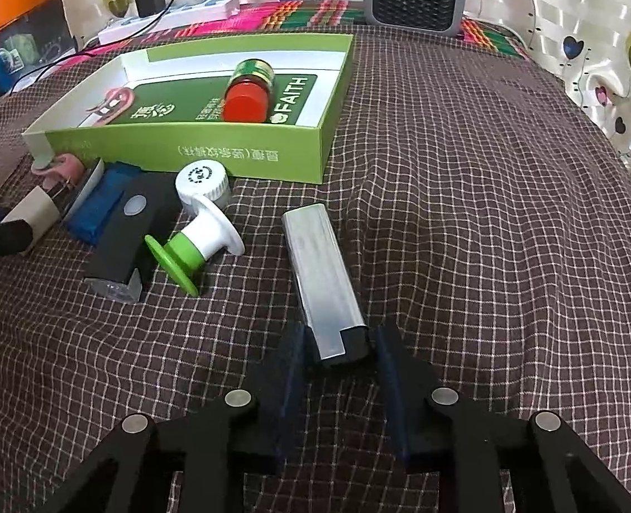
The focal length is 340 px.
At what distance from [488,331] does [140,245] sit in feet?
0.50

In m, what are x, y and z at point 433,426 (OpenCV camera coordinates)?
(0.026, 0.039, 0.069)

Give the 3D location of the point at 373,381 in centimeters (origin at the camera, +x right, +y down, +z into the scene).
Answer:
(2.0, 4.5, 11.6)

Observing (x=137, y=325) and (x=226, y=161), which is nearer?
(x=137, y=325)

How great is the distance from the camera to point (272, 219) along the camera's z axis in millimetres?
165

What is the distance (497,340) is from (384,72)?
9.41 inches

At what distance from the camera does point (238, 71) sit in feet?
0.65

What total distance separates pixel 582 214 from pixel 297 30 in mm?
352

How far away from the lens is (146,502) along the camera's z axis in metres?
0.05

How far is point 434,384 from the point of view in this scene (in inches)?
3.22

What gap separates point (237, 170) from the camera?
0.18 metres

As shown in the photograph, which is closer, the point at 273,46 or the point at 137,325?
the point at 137,325

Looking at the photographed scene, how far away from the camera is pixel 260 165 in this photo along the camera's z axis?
17.1cm

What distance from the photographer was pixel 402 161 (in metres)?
0.18

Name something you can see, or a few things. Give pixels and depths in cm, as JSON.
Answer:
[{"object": "silver bar", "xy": [323, 273], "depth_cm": 12.8}]

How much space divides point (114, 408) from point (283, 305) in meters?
0.08

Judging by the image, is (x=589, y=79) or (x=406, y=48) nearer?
(x=406, y=48)

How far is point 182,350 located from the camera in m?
0.13
